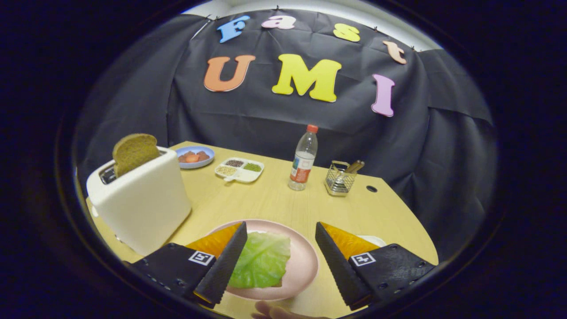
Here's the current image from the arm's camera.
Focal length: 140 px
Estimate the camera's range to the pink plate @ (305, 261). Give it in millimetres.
194 millimetres

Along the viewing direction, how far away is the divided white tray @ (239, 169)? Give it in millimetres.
505 millimetres

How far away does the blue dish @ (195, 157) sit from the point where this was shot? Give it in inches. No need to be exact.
20 inches

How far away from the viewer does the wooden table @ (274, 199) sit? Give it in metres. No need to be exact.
0.40 metres

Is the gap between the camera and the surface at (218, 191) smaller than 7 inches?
nope

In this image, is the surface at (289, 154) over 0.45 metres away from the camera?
yep

